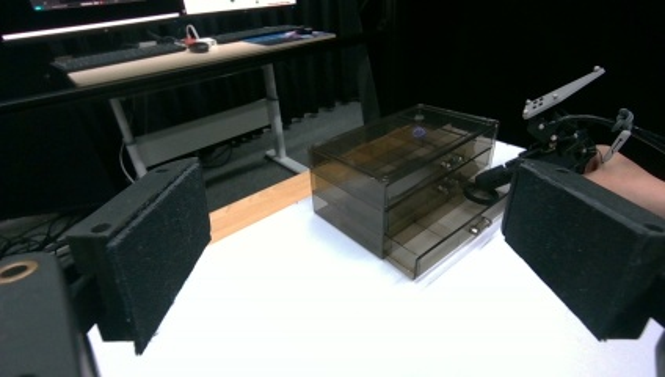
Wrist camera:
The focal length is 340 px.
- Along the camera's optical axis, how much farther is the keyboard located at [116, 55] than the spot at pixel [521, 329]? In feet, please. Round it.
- It's 3 ft deeper.
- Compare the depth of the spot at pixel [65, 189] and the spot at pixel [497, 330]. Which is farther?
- That would be the spot at pixel [65, 189].
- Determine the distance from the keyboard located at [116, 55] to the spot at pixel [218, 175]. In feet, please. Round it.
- The distance is about 3 ft.
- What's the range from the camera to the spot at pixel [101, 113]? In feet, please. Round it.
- Approximately 6 ft.
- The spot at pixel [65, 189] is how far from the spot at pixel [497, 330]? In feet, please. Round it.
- Estimated: 6 ft.
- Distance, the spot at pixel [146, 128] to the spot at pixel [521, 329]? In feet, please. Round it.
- Straight line: 7 ft.
